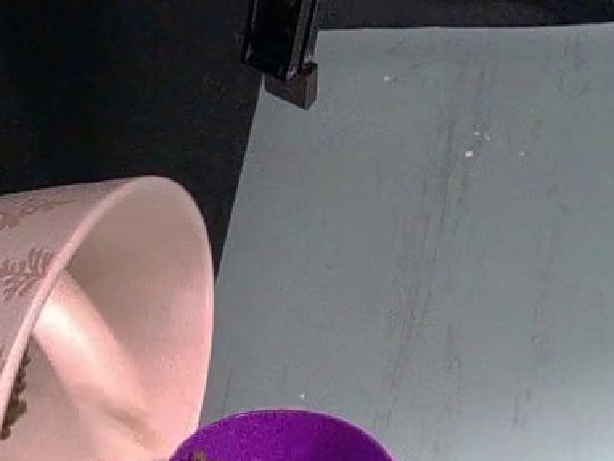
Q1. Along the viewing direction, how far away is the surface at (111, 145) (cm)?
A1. About 30.0 centimeters

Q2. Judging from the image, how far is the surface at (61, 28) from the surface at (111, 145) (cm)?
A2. About 6.5 centimeters

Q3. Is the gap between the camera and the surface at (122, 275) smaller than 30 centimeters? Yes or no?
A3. Yes

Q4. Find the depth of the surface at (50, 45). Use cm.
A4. About 24.2 centimeters

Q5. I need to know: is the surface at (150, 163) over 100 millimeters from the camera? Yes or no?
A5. Yes

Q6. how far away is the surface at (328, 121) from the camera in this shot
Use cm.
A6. About 83.5 centimeters

